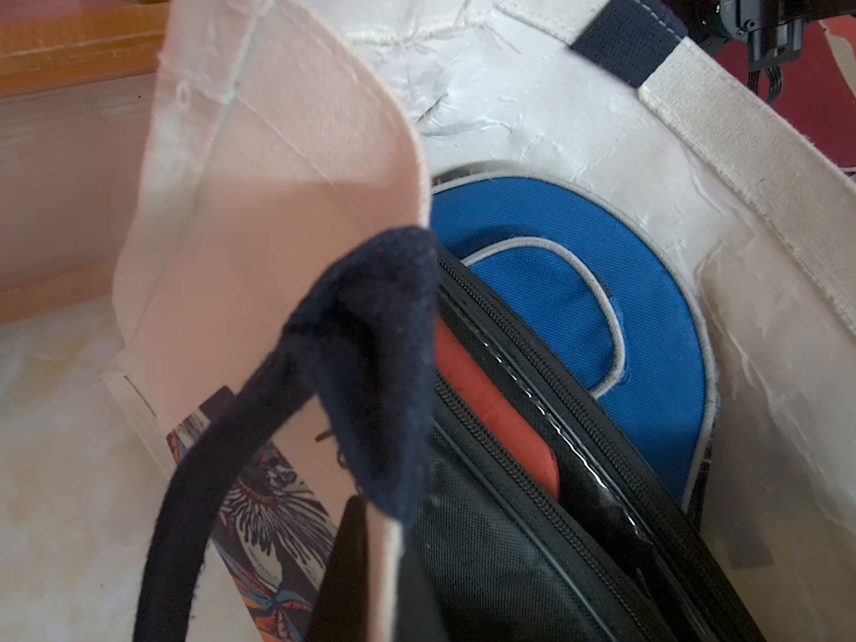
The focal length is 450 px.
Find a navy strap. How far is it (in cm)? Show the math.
Pixel: (632, 34)
Opposite edges: (605, 69), (660, 2)
Apparent size = √((660 − 605)² + (69 − 2)²) = 87 px
Actual size ≈ 3.2 cm
Distance from the camera = focal length × actual size ÷ apparent size = 450 × 3.2 ÷ 87 = 16.6 cm
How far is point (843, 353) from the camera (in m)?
0.165
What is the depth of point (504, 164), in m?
0.207
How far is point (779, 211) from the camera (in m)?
0.178
